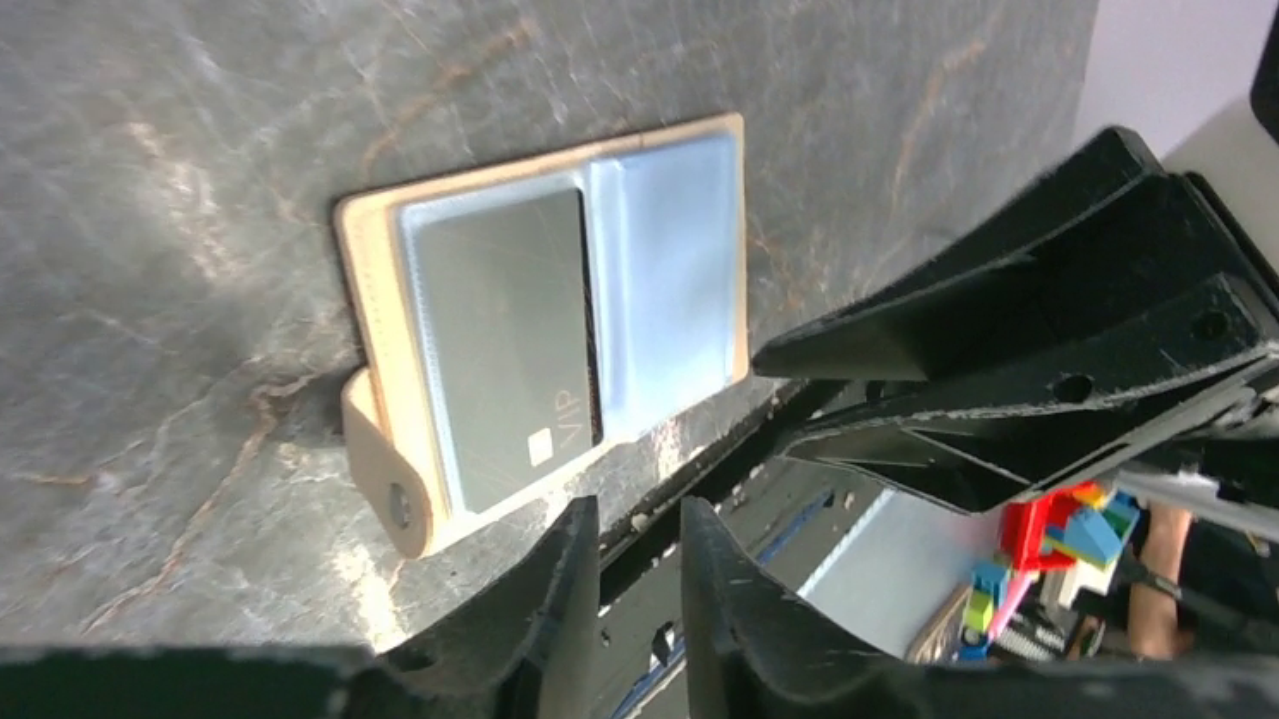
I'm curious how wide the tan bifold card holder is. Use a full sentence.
The width of the tan bifold card holder is 3.9 inches.
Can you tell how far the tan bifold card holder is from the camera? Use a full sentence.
The range from the camera to the tan bifold card holder is 8.3 inches.
